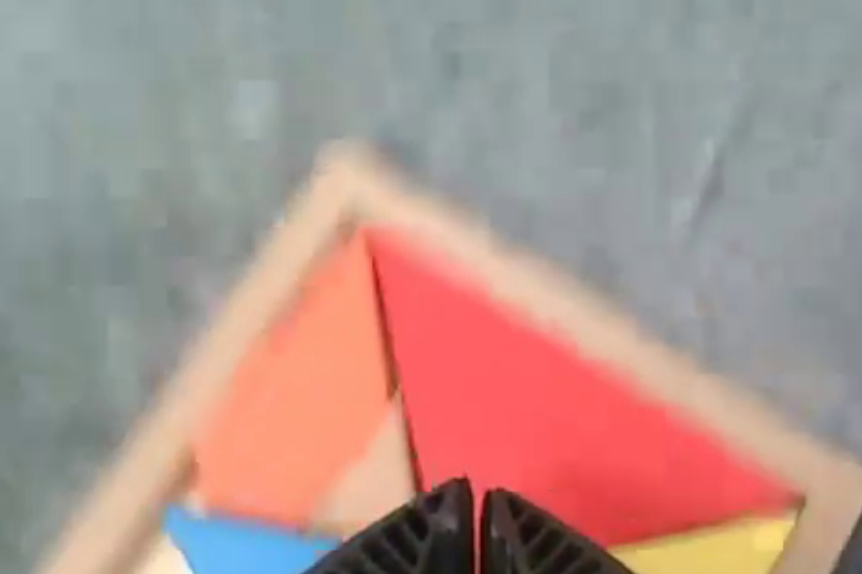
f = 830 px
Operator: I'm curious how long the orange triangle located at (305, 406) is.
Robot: About 46 millimetres.
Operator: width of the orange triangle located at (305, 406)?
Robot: About 29 millimetres.
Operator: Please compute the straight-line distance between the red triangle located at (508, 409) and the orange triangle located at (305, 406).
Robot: About 38 millimetres.
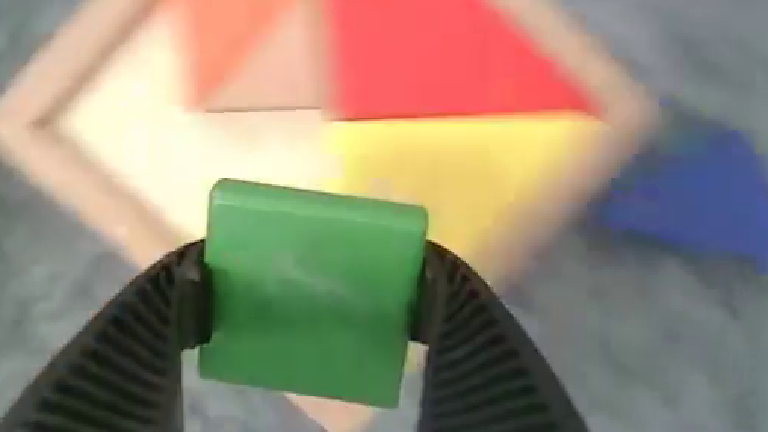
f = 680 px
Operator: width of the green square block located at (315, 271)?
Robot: About 34 millimetres.
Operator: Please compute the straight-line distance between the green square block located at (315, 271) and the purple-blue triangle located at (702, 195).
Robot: About 120 millimetres.
